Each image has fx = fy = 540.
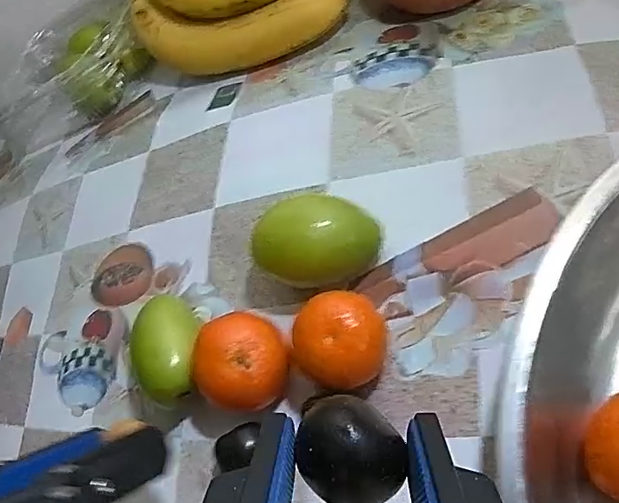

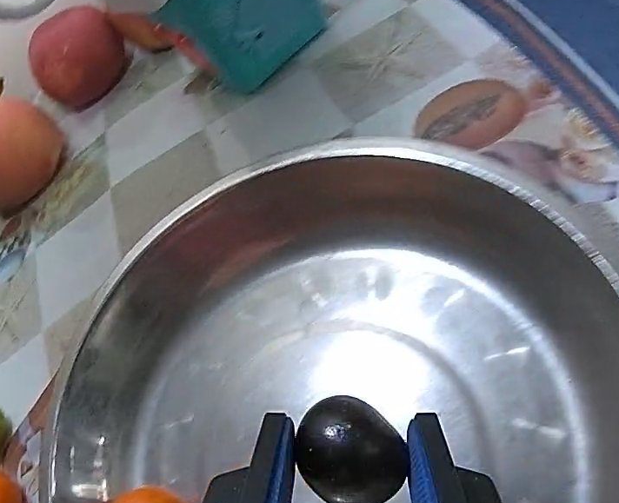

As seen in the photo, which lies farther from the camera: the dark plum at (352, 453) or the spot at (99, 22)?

the spot at (99, 22)

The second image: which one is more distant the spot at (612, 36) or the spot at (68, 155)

the spot at (68, 155)

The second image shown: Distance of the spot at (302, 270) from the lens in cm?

21.8 centimetres

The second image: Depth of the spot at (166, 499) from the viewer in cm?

17.7 centimetres

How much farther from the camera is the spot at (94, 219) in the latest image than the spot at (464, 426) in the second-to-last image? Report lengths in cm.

11.7 centimetres

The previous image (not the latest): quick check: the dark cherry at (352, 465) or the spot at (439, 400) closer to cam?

the dark cherry at (352, 465)

